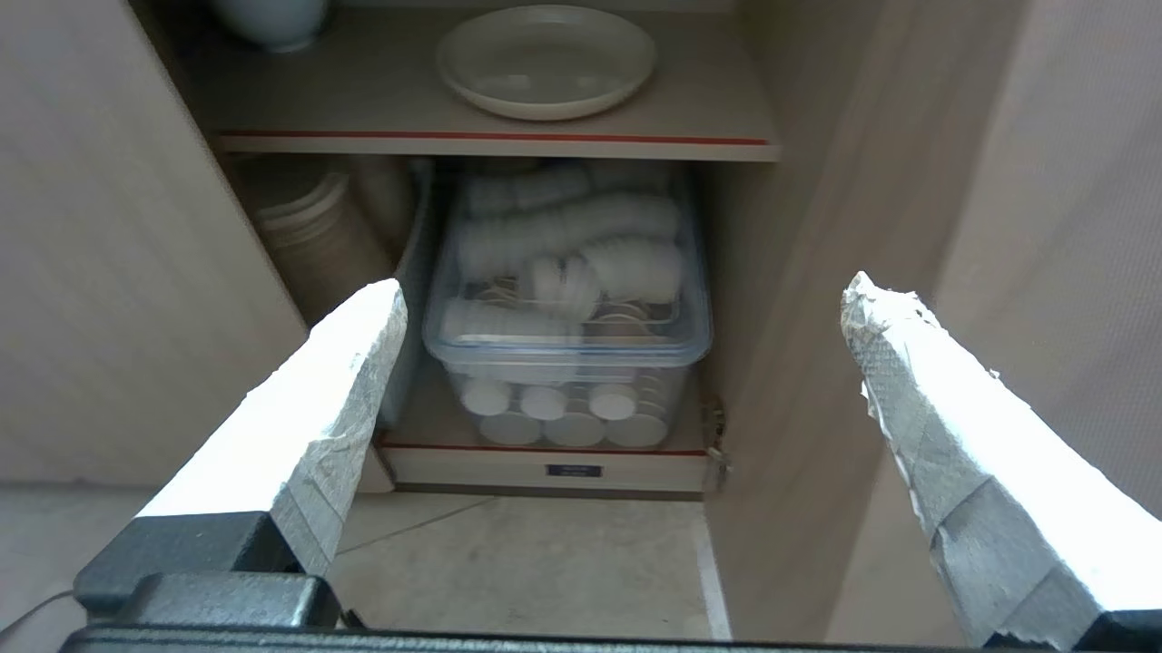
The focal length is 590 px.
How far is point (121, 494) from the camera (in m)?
0.820
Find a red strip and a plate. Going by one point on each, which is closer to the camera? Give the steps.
Red strip: pixel (349, 134), depth ≈ 50.0 cm
Plate: pixel (546, 62), depth ≈ 59.2 cm
Compare the depths: 50.0 < 59.2
Closer to the camera: red strip
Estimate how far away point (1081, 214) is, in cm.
19.4
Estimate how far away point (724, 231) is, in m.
0.652
